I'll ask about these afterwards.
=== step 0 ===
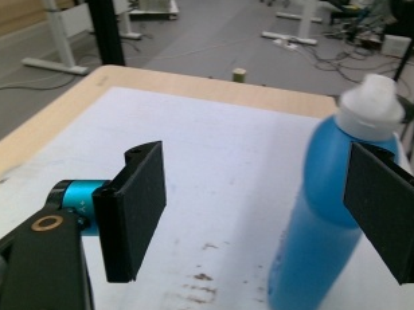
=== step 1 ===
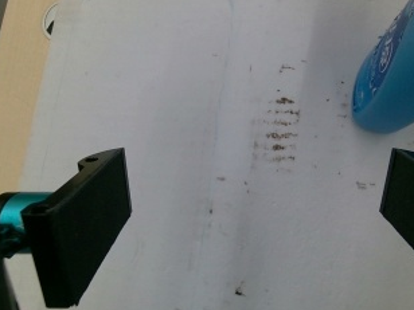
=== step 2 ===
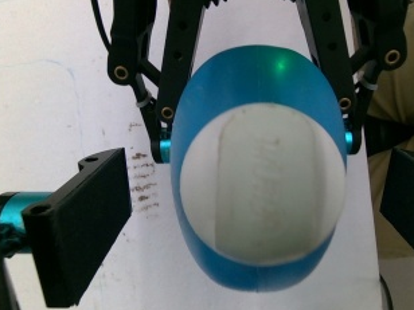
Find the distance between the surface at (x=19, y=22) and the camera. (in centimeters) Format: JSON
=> {"result_cm": 33}
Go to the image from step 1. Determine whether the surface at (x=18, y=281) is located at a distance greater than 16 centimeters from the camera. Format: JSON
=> {"result": true}
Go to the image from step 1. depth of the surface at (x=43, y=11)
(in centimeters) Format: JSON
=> {"result_cm": 36}
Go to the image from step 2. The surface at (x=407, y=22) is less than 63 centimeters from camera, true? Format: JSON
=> {"result": true}
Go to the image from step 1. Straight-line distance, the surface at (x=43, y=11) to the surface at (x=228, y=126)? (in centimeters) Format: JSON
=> {"result_cm": 27}
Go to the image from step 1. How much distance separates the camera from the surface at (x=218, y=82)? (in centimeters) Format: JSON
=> {"result_cm": 29}
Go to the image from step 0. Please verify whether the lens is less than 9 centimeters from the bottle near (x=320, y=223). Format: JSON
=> {"result": false}
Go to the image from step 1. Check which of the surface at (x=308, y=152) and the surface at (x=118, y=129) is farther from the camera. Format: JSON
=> {"result": "surface at (x=118, y=129)"}
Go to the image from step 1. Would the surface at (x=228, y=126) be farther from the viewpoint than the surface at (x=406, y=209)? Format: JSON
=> {"result": true}
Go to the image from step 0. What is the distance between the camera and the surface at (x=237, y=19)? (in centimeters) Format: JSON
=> {"result_cm": 245}
